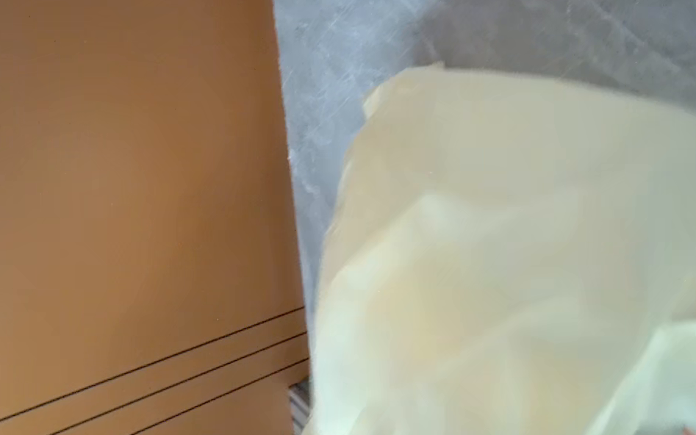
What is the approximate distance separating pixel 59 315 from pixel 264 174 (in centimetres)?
26.3

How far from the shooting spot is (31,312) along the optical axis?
1.552 feet

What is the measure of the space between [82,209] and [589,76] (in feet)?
1.488

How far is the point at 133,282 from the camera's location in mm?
526

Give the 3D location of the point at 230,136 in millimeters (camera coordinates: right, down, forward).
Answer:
(-136, -85, 565)

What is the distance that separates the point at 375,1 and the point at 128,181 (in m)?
0.304

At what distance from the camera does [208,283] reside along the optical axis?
0.578 m

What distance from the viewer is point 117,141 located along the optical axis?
497 mm

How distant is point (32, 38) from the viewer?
1.457ft

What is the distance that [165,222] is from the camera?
0.538 metres

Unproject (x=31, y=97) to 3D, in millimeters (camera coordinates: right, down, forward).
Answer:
(-292, -103, 449)

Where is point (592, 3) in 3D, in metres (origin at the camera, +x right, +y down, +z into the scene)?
(0.119, -0.097, 0.253)

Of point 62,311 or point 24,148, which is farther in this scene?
point 62,311

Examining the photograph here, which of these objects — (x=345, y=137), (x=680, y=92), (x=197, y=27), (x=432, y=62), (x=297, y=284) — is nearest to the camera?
(x=680, y=92)

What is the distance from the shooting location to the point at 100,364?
519 millimetres

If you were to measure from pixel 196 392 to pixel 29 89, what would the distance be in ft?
1.176

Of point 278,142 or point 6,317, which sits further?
point 278,142

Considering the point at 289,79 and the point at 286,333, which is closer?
the point at 289,79

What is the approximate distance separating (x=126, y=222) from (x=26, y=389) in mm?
187

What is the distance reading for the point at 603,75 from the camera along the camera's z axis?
0.254m

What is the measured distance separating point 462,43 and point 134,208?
1.209 feet

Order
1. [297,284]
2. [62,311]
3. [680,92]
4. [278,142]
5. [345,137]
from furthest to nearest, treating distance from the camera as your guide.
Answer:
1. [297,284]
2. [278,142]
3. [62,311]
4. [345,137]
5. [680,92]

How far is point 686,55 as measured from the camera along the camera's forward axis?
0.225 metres
